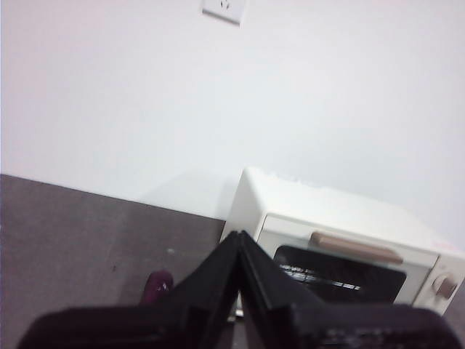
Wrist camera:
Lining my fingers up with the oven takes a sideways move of 5.6 inches right.
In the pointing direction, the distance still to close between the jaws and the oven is 11.3 inches.
